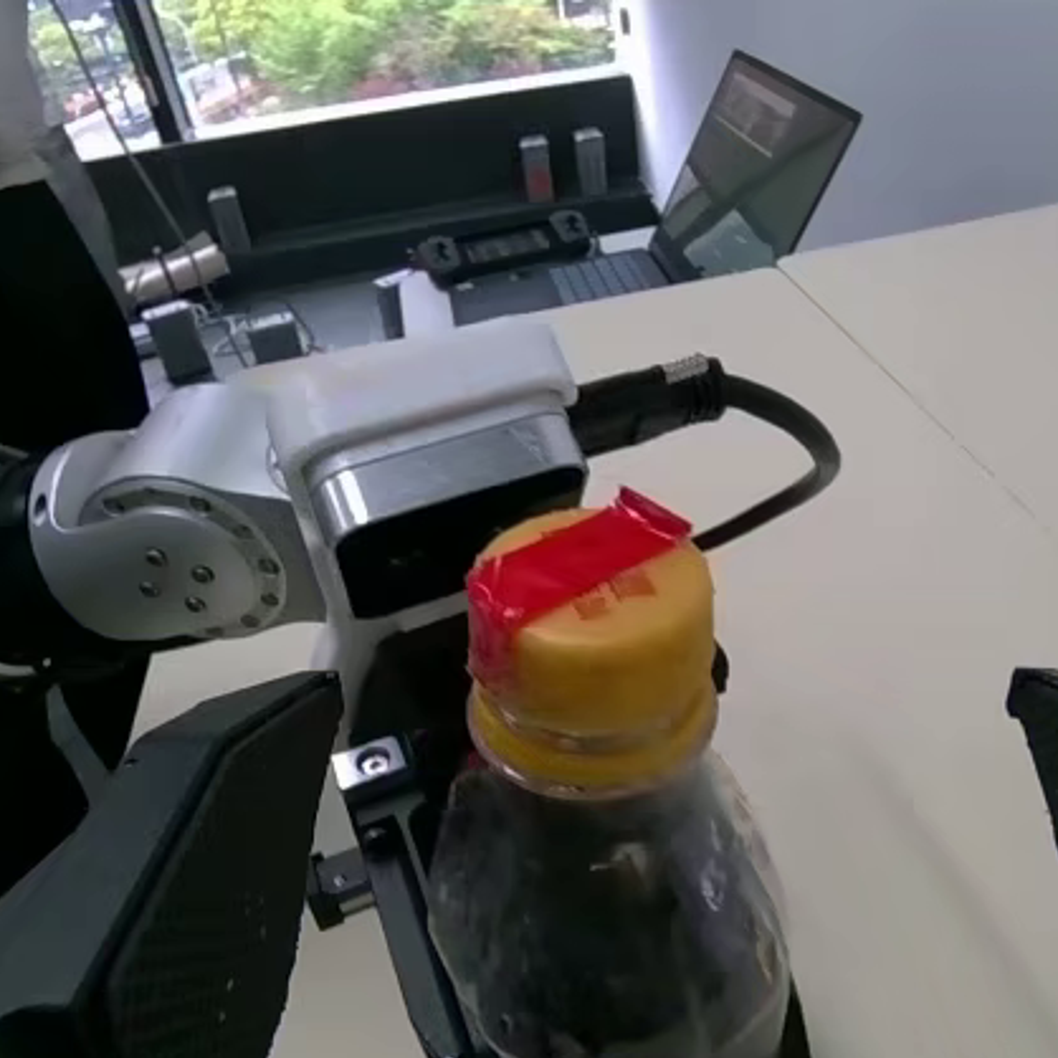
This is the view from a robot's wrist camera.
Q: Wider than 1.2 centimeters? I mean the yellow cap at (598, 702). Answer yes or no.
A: yes
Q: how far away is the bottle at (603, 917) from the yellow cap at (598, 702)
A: roughly 3.3 centimeters
